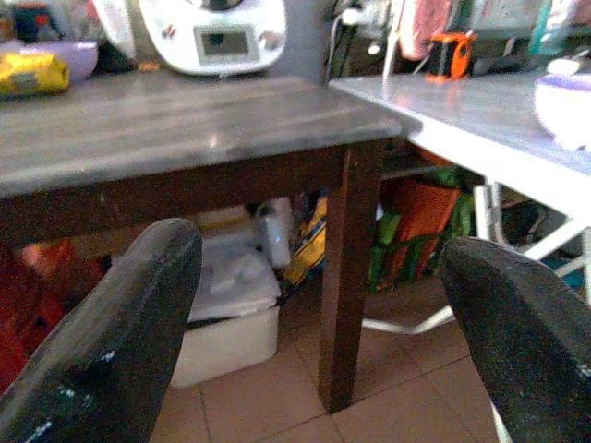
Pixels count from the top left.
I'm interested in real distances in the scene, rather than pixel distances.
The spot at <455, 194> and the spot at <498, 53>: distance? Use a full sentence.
Measured in 3D, the distance from the spot at <455, 194> to the spot at <498, 53> is 36.2 centimetres.

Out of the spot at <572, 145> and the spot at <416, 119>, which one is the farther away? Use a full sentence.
In this photo, of the spot at <572, 145> and the spot at <416, 119>, the more distant one is the spot at <416, 119>.

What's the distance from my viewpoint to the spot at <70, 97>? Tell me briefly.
The scene depth at the spot at <70, 97> is 64.0 centimetres.

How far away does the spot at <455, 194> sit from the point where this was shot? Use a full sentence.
From where the picture was taken, the spot at <455, 194> is about 103.4 centimetres away.

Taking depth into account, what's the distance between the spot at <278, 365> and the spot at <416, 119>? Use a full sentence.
The actual distance between the spot at <278, 365> and the spot at <416, 119> is close to 73.7 centimetres.

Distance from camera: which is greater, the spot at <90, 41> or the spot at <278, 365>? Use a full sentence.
In this photo, of the spot at <90, 41> and the spot at <278, 365>, the more distant one is the spot at <278, 365>.

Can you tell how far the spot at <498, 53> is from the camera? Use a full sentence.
The spot at <498, 53> lies at roughly 91.6 centimetres from the camera.

